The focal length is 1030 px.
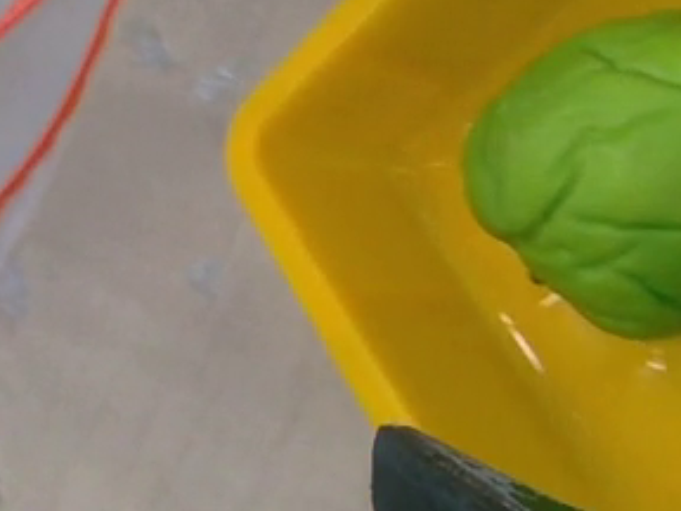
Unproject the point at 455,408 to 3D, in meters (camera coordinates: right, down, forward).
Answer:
(0.026, 0.037, 0.266)

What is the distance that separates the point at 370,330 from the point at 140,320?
147 millimetres

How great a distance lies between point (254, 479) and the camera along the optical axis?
35.4cm

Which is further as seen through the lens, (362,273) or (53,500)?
(53,500)

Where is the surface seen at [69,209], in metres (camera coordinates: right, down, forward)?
(-0.110, -0.019, 0.408)

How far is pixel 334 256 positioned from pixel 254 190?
2.8cm

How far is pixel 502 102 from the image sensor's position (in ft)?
0.797

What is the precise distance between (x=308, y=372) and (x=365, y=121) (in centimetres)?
9.0

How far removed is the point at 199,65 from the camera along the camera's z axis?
0.372 metres

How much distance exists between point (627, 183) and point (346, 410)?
0.141 m

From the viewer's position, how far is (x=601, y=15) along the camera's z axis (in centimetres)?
29.1

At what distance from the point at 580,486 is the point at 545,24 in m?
0.122

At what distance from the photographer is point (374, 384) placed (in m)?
0.256

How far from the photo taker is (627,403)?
28.7cm

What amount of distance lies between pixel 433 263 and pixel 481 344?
0.027m

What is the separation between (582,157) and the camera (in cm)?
22.4

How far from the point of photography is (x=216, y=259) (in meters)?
0.366

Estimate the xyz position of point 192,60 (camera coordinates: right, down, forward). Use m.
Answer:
(-0.055, -0.072, 0.374)

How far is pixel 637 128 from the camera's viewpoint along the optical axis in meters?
0.221
